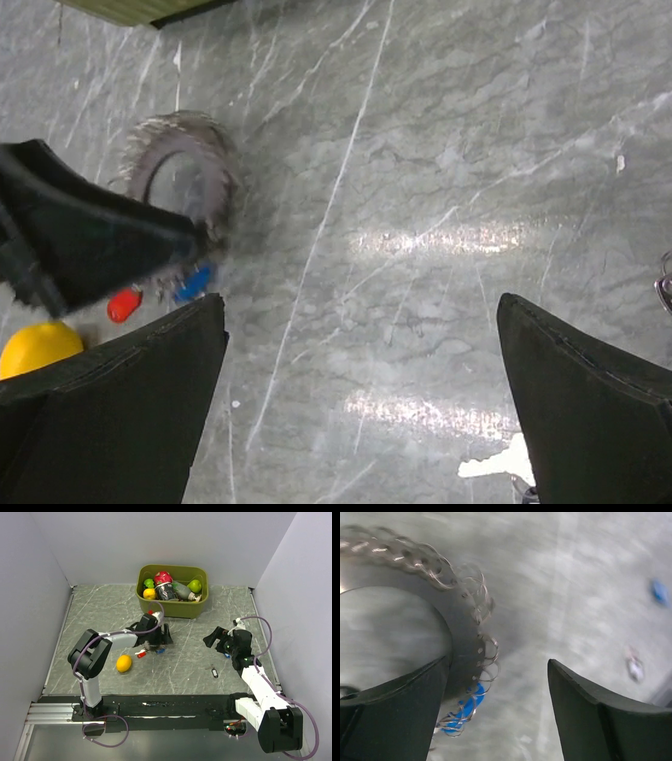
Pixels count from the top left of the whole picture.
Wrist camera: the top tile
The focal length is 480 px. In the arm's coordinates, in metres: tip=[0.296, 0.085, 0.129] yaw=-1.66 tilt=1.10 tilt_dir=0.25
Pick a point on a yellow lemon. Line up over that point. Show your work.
Yellow lemon: at (35, 352)
Spot straight below the gripper: (493, 305)
Offset right in the image ≈ -0.392 m
Offset up in the image ≈ -0.043 m
Image right, in the arm's axes = (cos(yaw), sin(yaw)) = (cos(-1.66), sin(-1.66)) = (-0.089, -0.996)
Image up, in the arm's axes = (-sin(yaw), cos(yaw)) = (0.996, -0.089)
Move = offset right * image right + offset up * image up = -0.392 * (-0.089, -0.996) + (-0.043) * (0.996, -0.089) = (-0.008, 0.394) m
Goal = tip + move = (0.296, 0.085) + (-0.008, 0.394) = (0.288, 0.479) m
Distance to move = sqrt((-0.008)^2 + 0.394^2) = 0.394 m
Lined up before the move (within 0.02 m)? 0.394 >= 0.02, so no
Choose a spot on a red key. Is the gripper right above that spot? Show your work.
Red key: at (124, 305)
Spot straight below the gripper: (493, 305)
Offset right in the image ≈ -0.330 m
Offset up in the image ≈ -0.001 m
Image right, in the arm's axes = (cos(yaw), sin(yaw)) = (cos(-1.66), sin(-1.66)) = (-0.089, -0.996)
Image up, in the arm's axes = (-sin(yaw), cos(yaw)) = (0.996, -0.089)
Move = offset right * image right + offset up * image up = -0.330 * (-0.089, -0.996) + (-0.001) * (0.996, -0.089) = (0.028, 0.329) m
Goal = tip + move = (0.296, 0.085) + (0.028, 0.329) = (0.324, 0.414) m
Distance to move = sqrt(0.028^2 + 0.329^2) = 0.330 m
Lined up (within 0.02 m)? 0.330 >= 0.02, so no
